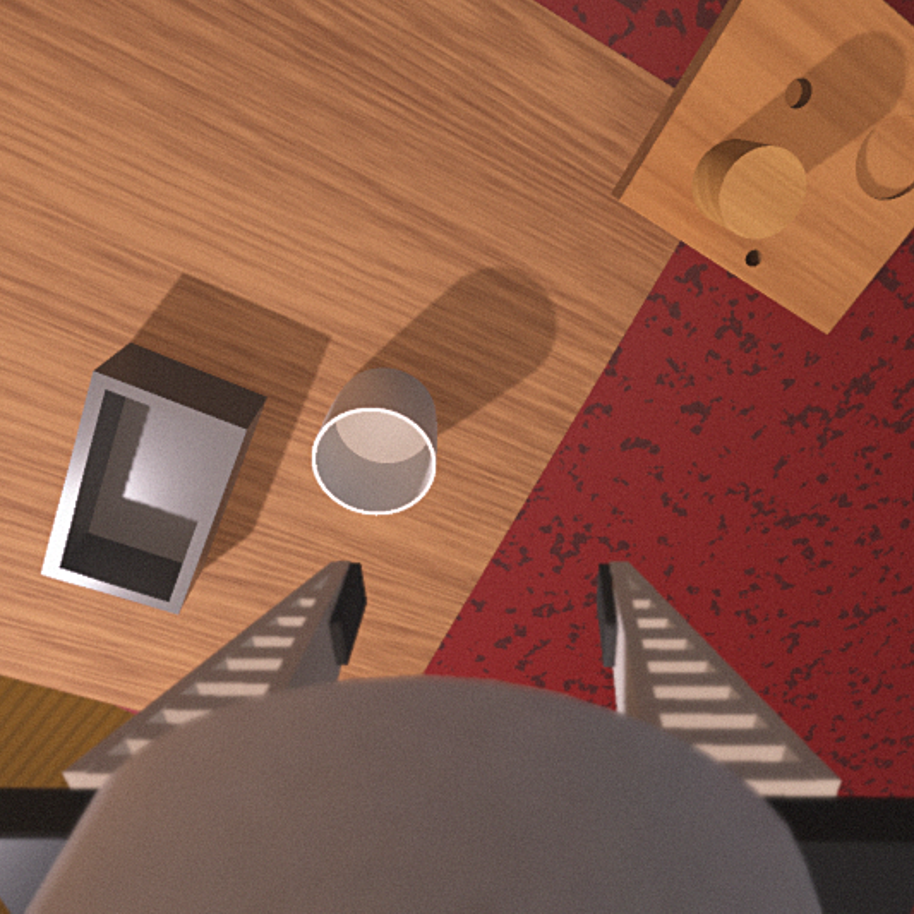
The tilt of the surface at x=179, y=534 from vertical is 90 deg.
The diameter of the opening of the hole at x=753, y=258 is 6 mm.
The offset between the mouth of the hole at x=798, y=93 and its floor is 8 mm.
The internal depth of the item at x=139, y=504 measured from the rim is 25 mm.
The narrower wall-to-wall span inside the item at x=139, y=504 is 43 mm.
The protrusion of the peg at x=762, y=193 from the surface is 29 mm.
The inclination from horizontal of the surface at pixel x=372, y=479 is 88 deg.
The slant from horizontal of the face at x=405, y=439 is 0 deg.
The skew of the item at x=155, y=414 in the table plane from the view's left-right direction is 65 deg.
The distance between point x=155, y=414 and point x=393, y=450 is 93 mm.
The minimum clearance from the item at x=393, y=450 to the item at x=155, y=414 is 25 mm.
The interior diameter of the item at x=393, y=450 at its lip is 41 mm.
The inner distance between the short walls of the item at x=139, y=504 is 85 mm.
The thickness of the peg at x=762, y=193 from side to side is 27 mm.
